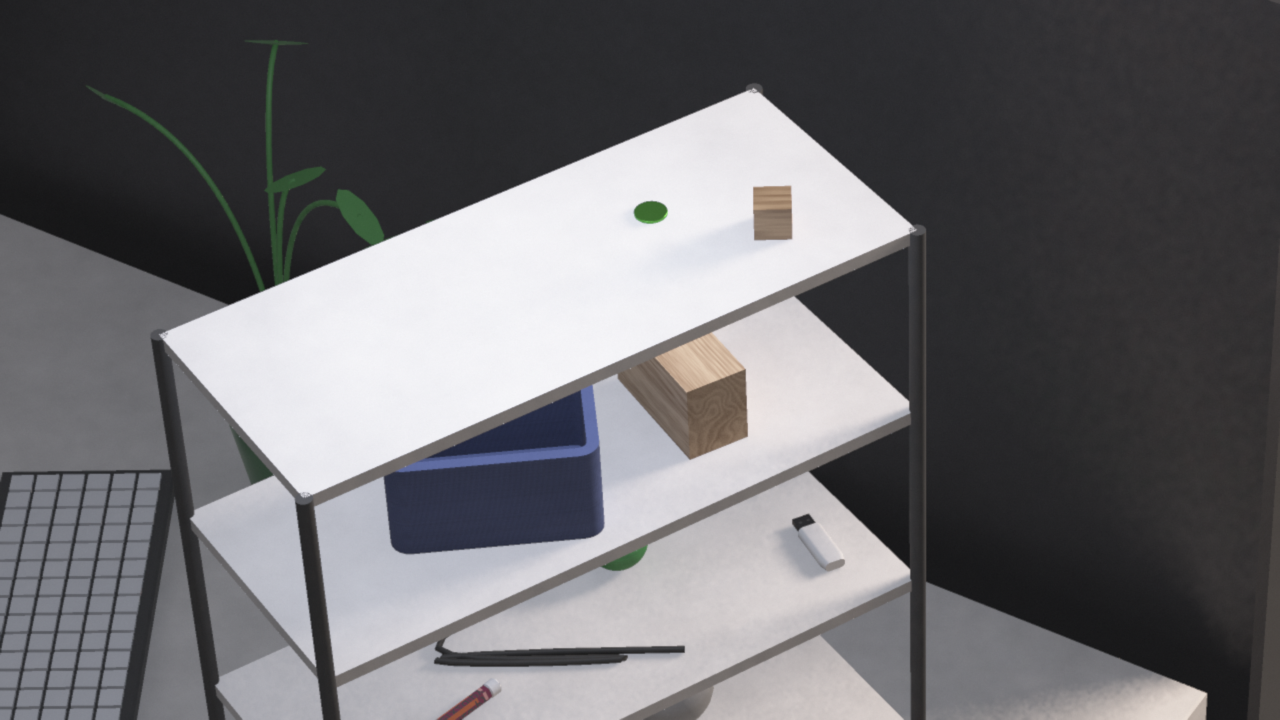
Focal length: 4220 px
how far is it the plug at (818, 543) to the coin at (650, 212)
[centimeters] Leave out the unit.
28
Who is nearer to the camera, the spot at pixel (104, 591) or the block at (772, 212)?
block at (772, 212)
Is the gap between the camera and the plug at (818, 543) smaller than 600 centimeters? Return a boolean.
true
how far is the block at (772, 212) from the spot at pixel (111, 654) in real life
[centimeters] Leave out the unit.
77
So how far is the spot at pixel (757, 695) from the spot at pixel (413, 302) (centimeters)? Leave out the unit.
46
